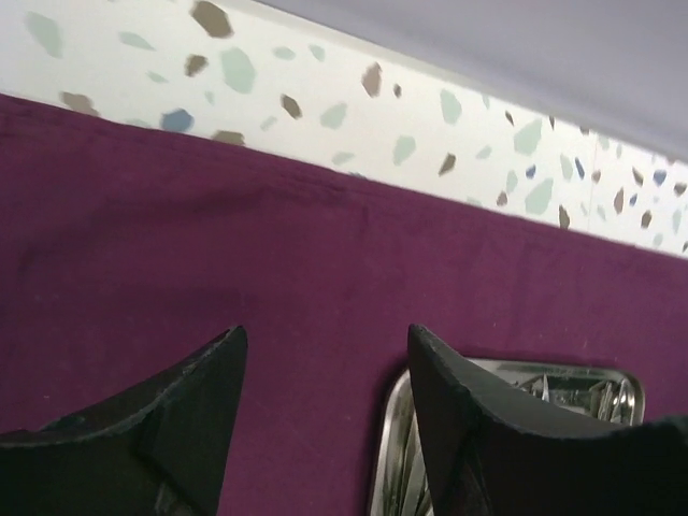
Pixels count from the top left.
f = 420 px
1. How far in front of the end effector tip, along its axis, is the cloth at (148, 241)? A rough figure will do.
6 cm.
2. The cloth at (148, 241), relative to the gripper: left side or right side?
Left.
